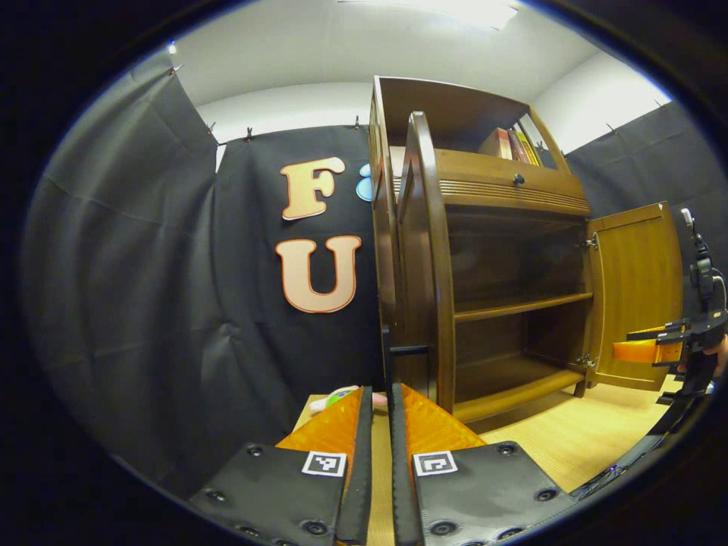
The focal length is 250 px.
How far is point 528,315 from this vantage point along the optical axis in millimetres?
790

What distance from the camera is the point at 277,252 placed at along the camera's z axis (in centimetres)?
92.9

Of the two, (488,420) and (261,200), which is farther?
(261,200)

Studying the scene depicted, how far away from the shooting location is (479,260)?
2.643ft

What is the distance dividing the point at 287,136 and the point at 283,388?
1.383 m

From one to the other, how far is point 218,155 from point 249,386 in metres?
1.268

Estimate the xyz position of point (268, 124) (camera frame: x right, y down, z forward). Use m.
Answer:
(-0.568, -0.967, 1.074)

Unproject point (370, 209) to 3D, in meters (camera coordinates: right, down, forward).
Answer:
(0.024, -0.288, 0.940)

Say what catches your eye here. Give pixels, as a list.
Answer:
- small pale toy (342, 393)

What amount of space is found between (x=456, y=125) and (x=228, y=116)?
4.552 ft

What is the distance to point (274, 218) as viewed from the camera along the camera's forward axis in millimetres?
952

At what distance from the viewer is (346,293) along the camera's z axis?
3.001ft

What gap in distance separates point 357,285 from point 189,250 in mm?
661

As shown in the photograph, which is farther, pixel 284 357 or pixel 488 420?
pixel 284 357

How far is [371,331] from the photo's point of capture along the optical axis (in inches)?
36.63

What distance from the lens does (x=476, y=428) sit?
1.562 feet

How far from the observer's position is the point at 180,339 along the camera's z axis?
1.832 feet

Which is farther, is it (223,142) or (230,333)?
(223,142)
